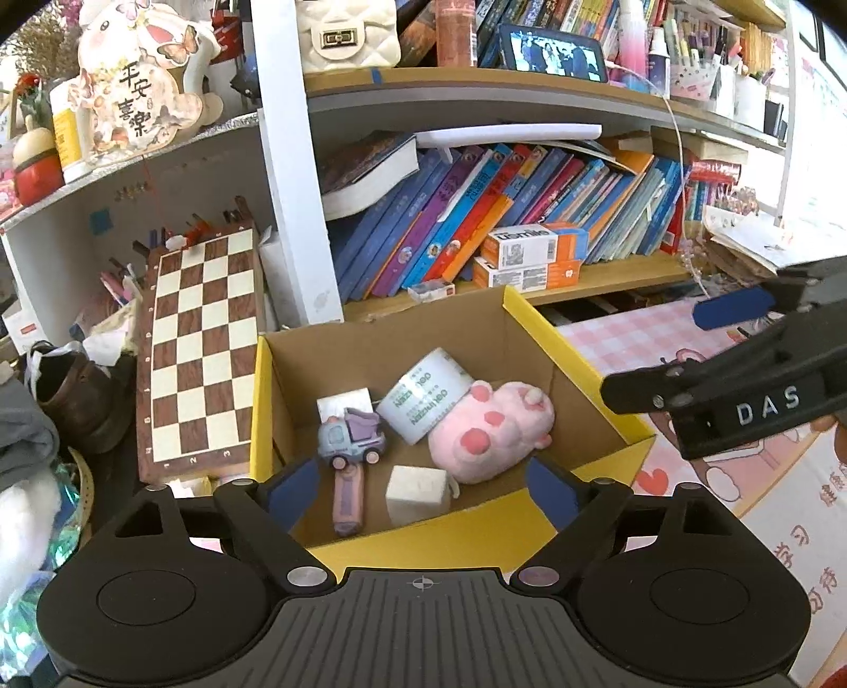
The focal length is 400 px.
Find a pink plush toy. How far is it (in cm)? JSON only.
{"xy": [492, 432], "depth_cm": 29.4}
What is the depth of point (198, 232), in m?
0.40
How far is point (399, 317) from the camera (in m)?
0.36
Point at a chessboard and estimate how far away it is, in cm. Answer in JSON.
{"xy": [203, 349], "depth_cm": 35.0}
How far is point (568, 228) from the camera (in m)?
0.50
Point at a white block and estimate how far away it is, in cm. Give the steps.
Location: (344, 405)
Edges: (318, 411), (370, 399)
Span in pixels = √((370 − 318)² + (411 − 399)²) = 53 px
Physical span ≈ 5.0 cm
Depth = focal length × physical span ÷ span in pixels = 400 × 5.0 ÷ 53 = 37.7 cm
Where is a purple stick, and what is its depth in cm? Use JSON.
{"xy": [346, 499], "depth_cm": 30.6}
